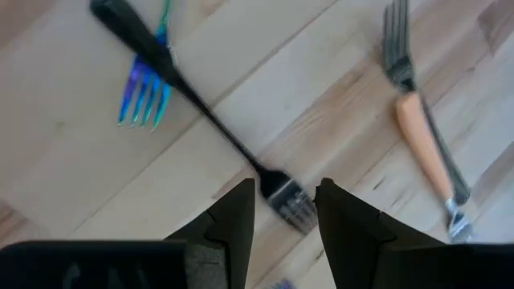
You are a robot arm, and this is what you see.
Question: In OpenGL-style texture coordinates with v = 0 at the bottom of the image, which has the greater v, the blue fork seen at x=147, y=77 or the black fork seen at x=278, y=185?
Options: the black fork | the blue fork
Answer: the blue fork

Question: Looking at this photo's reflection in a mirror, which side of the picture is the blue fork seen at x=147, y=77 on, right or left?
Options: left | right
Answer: right

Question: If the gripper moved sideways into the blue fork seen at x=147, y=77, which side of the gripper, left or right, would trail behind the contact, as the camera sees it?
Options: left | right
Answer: right

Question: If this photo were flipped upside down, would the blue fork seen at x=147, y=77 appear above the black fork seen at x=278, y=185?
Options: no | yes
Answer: no

